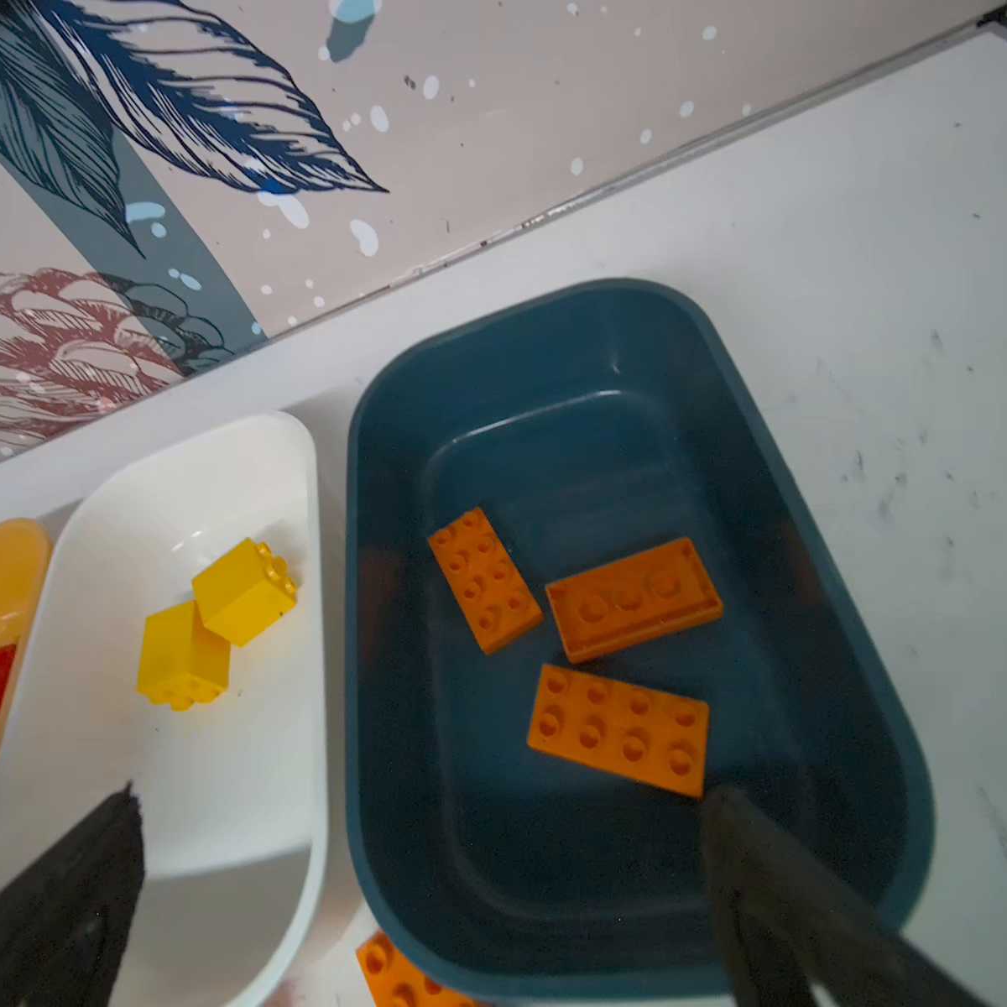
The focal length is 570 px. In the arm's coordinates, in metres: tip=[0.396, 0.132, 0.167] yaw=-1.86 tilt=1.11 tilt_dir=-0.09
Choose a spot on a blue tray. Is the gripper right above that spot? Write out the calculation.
Blue tray: at (823, 627)
Going straight down, the gripper lands at: (574, 878)
Gap right in the image: about 0.092 m
Gap up in the image: about 0.058 m
Image right, in the arm's axes = (cos(yaw), sin(yaw)) = (cos(-1.86), sin(-1.86)) = (-0.285, -0.958)
Image up, in the arm's axes = (-sin(yaw), cos(yaw)) = (0.958, -0.285)
Move = gap right * image right + gap up * image up = 0.092 * (-0.285, -0.958) + 0.058 * (0.958, -0.285) = (0.029, -0.105) m
New position = tip + move = (0.396, 0.132) + (0.029, -0.105) = (0.425, 0.027) m
Length of the move = sqrt(0.029^2 + (-0.105)^2) = 0.109 m
Lined up (within 0.02 m)? 0.109 >= 0.02, so no
